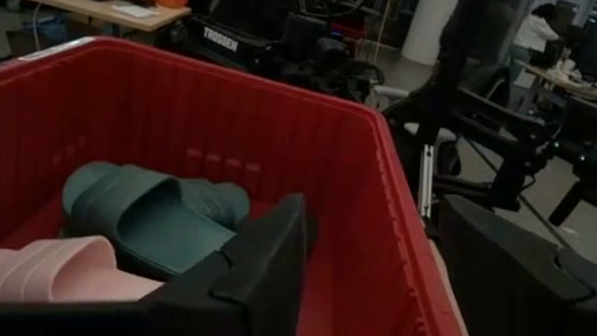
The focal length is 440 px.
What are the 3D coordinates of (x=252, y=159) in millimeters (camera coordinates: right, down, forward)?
(-68, -13, 675)

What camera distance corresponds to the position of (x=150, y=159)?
70.3 centimetres

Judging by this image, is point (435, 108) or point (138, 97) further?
point (435, 108)

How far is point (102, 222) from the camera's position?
1.675ft

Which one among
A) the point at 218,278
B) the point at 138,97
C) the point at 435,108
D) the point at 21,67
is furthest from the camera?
the point at 435,108

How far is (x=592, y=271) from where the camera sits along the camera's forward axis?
2.51 inches

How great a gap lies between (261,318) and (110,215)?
48.8 centimetres

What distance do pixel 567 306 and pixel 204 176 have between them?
0.664 meters

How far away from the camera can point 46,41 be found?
2734mm

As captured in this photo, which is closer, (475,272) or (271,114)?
(475,272)

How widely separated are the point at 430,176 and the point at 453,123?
131 millimetres

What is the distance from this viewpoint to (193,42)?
942 mm

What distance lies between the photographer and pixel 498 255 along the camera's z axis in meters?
0.074

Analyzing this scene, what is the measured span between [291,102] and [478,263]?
1.850 ft

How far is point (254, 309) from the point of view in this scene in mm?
65

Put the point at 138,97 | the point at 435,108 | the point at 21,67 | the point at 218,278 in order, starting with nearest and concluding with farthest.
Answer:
the point at 218,278, the point at 21,67, the point at 138,97, the point at 435,108

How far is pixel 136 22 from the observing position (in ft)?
6.789

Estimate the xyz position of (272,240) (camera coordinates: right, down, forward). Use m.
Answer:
(-0.004, 0.013, 0.081)

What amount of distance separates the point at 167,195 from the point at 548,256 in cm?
54.8

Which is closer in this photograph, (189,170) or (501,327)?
(501,327)

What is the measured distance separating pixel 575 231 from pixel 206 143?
327.9 cm

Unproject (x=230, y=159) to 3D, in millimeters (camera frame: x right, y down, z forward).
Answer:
(-102, -13, 680)

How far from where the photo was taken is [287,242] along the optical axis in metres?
0.083
